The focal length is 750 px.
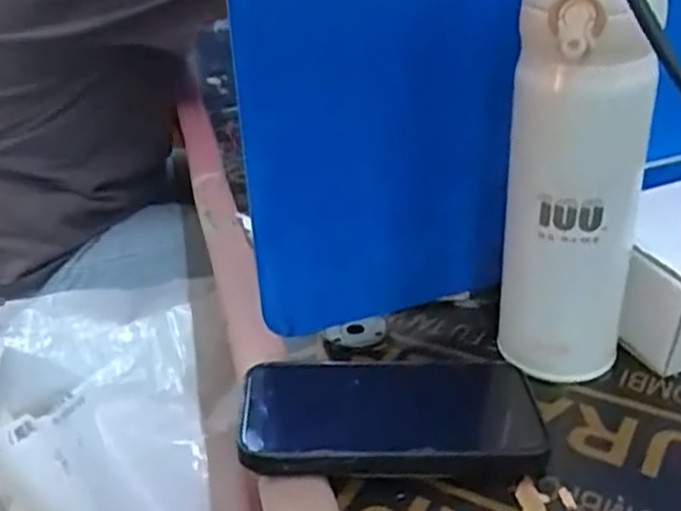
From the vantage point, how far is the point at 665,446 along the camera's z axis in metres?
0.380

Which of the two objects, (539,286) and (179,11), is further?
(179,11)

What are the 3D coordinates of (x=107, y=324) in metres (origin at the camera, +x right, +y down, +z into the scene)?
(-0.286, 0.085, 0.908)

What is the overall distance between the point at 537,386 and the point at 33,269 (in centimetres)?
68.7

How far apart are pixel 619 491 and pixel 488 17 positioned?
236mm

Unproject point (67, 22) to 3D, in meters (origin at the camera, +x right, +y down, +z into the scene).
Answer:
(-0.280, -0.239, 0.756)

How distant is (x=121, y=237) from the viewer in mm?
935

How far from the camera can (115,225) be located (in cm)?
92.9

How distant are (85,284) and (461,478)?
67.3cm

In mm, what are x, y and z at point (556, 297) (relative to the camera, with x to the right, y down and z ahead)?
(111, 22, 396)

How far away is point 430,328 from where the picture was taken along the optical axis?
0.477 metres

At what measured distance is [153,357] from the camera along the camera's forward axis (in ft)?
2.845

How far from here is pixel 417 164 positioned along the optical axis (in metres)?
0.445

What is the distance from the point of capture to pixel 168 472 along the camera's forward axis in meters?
0.792

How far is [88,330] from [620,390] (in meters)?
0.667

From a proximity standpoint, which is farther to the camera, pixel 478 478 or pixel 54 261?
pixel 54 261

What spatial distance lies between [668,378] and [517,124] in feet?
0.543

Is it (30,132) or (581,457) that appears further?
(30,132)

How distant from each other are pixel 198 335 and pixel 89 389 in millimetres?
135

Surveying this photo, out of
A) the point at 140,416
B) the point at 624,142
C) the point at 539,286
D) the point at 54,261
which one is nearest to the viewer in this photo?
the point at 624,142

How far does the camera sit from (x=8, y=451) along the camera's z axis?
610 millimetres

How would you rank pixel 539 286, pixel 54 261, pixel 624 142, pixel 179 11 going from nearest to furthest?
pixel 624 142, pixel 539 286, pixel 179 11, pixel 54 261

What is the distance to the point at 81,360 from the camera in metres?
0.894
